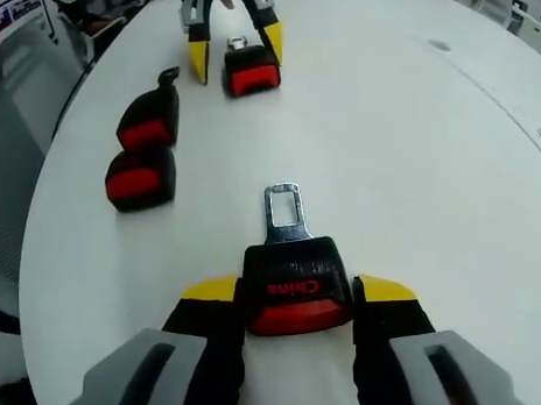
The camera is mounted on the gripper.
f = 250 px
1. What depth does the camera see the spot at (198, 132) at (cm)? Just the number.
20.8
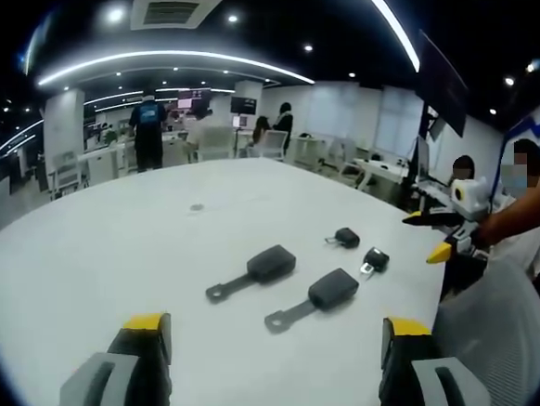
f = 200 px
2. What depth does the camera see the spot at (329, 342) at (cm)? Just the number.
19.7
